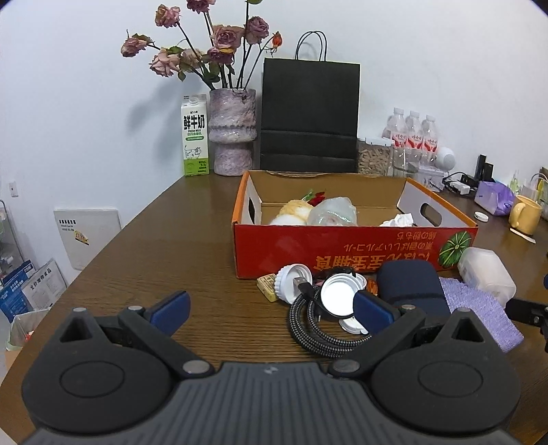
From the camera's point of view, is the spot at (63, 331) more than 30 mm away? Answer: Yes.
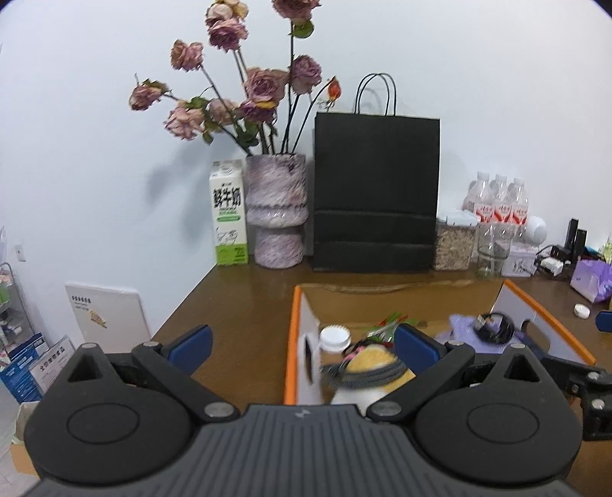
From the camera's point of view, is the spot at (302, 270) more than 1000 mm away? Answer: No.
